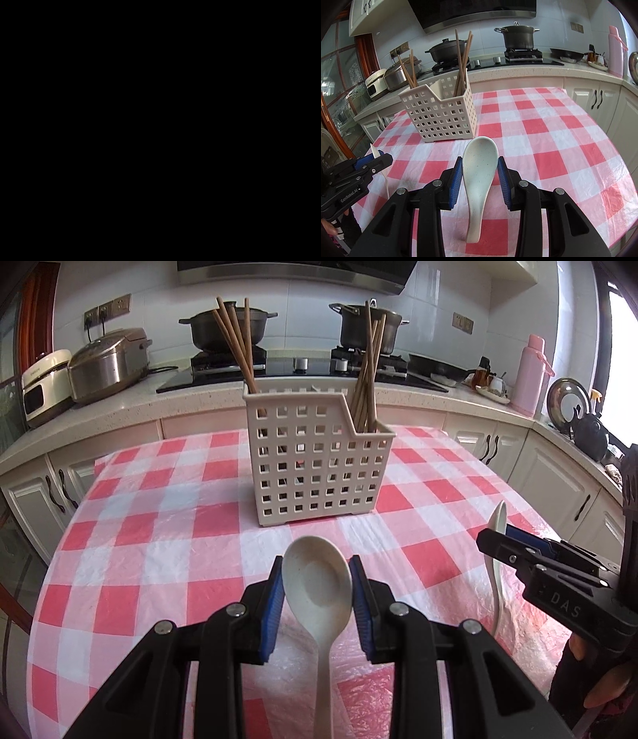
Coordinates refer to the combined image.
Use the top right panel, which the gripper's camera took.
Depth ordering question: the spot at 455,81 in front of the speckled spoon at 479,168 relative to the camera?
No
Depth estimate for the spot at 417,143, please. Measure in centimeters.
30.9 cm
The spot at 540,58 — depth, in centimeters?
56.1 cm
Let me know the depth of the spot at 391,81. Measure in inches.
26.3 in
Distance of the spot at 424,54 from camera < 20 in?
No
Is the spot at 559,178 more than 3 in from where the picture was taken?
Yes
